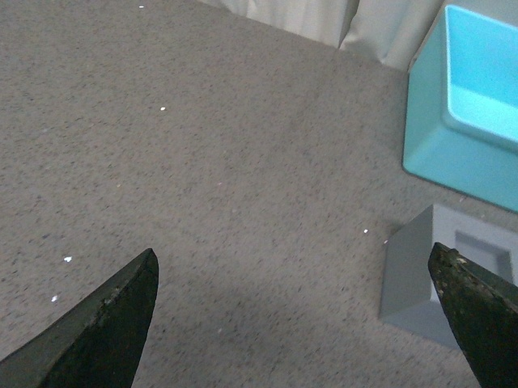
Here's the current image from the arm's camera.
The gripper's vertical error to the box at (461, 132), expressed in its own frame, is 3.9 cm down.
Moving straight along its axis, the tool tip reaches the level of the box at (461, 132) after 23.9 cm.
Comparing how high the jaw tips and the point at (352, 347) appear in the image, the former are higher.
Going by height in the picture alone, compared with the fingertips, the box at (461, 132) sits higher.
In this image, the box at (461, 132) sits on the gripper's right.
